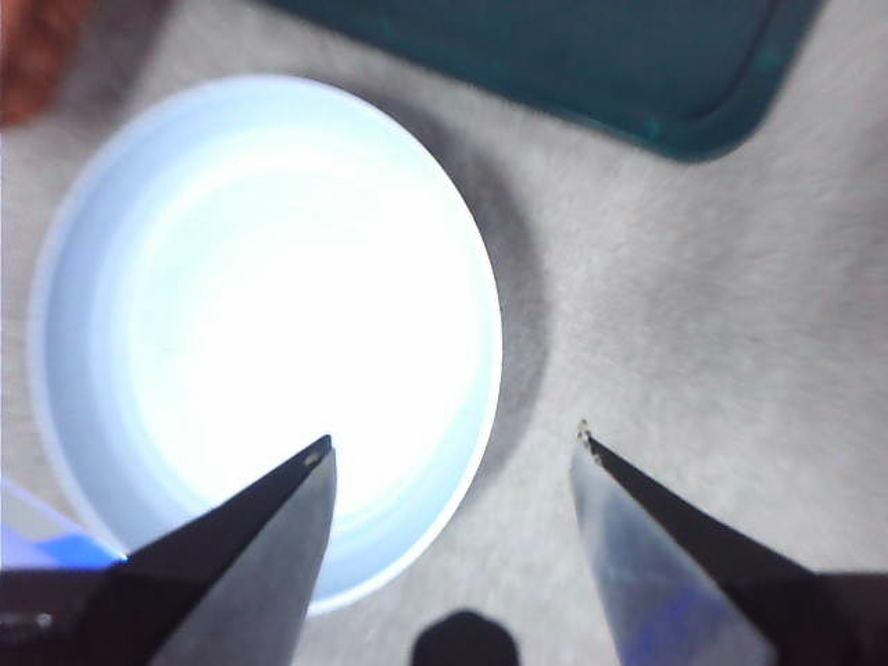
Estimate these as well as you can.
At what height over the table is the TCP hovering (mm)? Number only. 101
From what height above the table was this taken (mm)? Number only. 230
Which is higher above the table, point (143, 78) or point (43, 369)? point (43, 369)
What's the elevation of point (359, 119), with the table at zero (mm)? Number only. 15
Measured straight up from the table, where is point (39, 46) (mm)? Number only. 33
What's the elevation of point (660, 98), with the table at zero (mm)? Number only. 0
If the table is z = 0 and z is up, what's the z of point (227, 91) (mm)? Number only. 22
